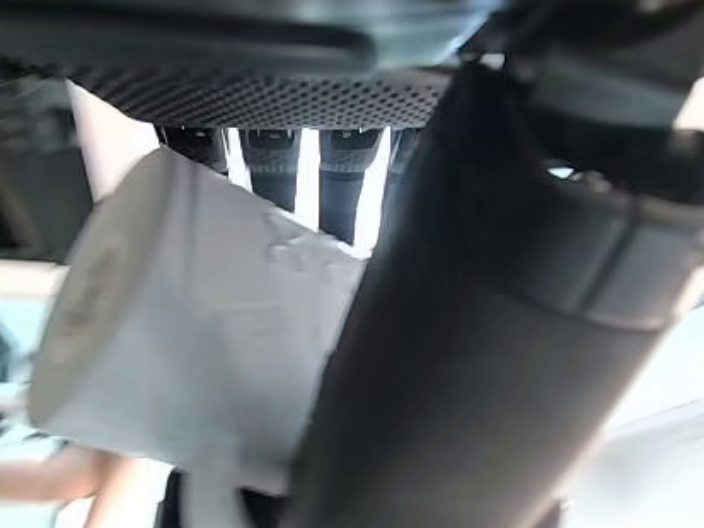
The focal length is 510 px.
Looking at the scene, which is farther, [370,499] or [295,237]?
[295,237]

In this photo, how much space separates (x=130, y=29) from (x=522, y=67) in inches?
1.42

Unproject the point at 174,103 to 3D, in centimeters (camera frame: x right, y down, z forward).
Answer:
(-2.7, -2.4, 7.7)

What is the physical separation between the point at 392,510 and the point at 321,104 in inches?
2.14

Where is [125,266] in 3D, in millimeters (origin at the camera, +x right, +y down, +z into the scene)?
(-42, 0, 92)

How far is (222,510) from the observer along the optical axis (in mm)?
88

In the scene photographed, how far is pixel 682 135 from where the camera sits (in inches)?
1.92

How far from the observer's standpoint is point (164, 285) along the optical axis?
0.085 metres

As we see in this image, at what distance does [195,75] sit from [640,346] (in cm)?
5.7

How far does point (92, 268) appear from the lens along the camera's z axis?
103 millimetres

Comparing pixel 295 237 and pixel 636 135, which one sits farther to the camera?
pixel 295 237

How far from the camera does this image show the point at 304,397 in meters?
0.088

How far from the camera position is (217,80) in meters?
0.067

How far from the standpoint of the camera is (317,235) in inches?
4.04

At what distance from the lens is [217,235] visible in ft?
0.297

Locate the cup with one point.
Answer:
(195,319)
